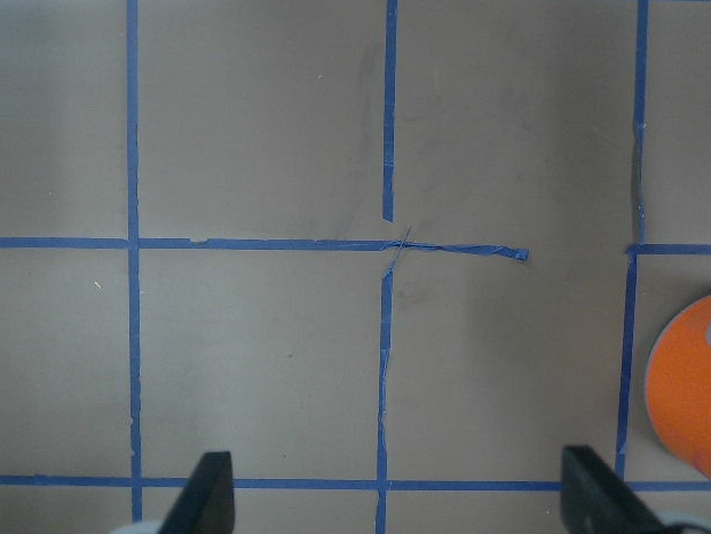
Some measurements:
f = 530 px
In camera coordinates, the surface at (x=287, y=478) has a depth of 0.526 meters.
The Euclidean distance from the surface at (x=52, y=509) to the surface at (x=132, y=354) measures 0.179 meters.
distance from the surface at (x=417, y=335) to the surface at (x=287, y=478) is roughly 0.192 meters
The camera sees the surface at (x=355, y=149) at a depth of 0.502 meters.
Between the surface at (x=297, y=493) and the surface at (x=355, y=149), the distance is 0.341 meters.
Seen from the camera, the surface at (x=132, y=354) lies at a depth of 0.515 meters.
